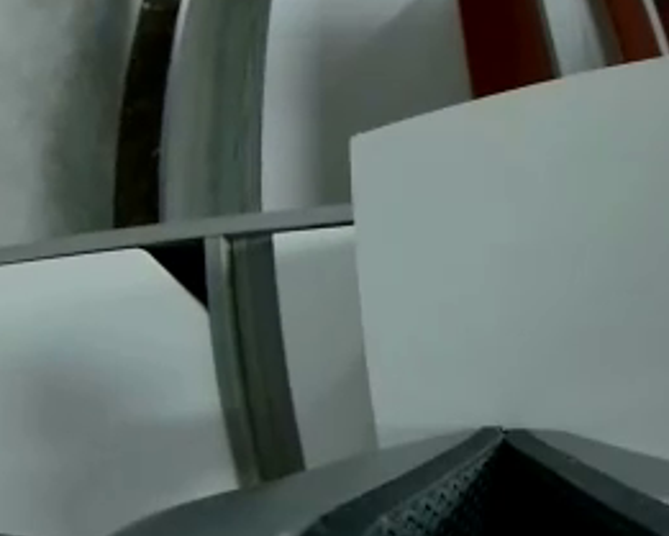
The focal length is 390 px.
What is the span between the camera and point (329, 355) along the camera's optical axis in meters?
0.235

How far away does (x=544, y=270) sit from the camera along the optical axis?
96 mm

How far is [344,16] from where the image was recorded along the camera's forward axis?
665 millimetres

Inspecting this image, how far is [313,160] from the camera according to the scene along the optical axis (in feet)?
2.114

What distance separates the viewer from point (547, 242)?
0.096 m

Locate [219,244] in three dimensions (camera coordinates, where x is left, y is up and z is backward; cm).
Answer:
(7.0, 1.3, -24.9)

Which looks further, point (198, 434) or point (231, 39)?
point (231, 39)

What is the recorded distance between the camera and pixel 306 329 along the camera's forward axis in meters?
0.237

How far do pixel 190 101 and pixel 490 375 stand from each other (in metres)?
0.424

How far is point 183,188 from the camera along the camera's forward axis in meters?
0.398

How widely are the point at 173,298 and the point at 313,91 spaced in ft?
1.703

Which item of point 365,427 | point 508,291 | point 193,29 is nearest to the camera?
point 508,291

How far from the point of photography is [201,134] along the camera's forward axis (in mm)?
441

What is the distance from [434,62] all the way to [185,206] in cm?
50.4

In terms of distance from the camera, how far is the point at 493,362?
103mm

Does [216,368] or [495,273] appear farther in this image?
[216,368]

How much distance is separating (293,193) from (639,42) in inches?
20.69

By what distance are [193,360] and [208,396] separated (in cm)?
2.3

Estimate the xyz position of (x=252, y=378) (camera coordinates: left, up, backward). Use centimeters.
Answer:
(5.2, -6.7, -25.2)

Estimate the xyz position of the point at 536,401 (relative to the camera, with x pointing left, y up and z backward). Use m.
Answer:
(-0.054, -0.040, -0.097)

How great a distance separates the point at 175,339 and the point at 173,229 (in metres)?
0.066

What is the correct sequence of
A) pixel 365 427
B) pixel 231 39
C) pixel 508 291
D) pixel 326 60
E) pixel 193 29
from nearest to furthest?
pixel 508 291 → pixel 365 427 → pixel 193 29 → pixel 231 39 → pixel 326 60

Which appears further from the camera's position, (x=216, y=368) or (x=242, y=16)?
(x=242, y=16)
